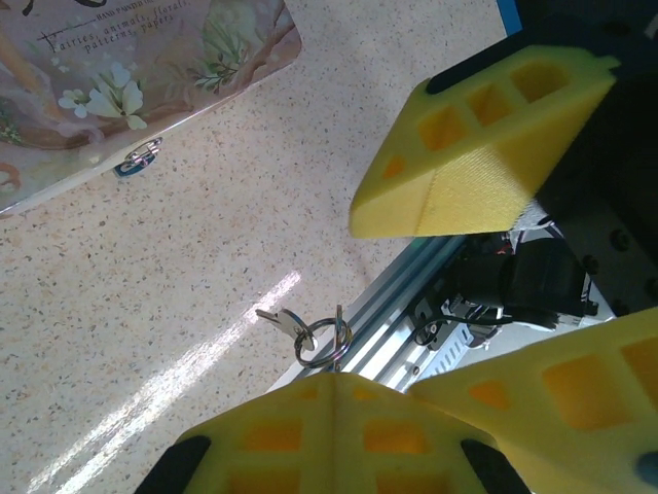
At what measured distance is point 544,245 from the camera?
38.9cm

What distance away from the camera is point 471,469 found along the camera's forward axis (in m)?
0.055

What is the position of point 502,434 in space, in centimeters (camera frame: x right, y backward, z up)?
(2.9, -6.6, -3.1)

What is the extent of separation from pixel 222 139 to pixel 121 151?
0.124m

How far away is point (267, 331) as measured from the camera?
1.132 feet

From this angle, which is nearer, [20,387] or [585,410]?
[585,410]

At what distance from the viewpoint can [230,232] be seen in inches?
12.68

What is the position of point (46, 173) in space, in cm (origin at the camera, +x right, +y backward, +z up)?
(-12.8, -18.0, 3.3)

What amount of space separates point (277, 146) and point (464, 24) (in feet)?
1.023

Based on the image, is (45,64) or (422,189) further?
(45,64)

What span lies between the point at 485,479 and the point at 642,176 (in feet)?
0.309

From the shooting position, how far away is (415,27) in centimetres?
43.4

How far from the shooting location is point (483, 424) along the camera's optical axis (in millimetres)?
67

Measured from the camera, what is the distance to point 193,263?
306mm

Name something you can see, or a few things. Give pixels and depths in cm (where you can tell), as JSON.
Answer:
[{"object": "rail", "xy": [401, 309], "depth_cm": 44.0}, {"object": "box", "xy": [123, 62], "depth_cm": 19.7}, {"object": "tin", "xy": [154, 62], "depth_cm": 20.5}, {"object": "key ring", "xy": [324, 342]}, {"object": "padlock", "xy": [136, 160]}]

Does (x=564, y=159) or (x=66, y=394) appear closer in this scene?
(x=564, y=159)

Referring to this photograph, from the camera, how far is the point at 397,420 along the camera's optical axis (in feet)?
0.228

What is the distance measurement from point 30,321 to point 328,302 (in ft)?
0.753
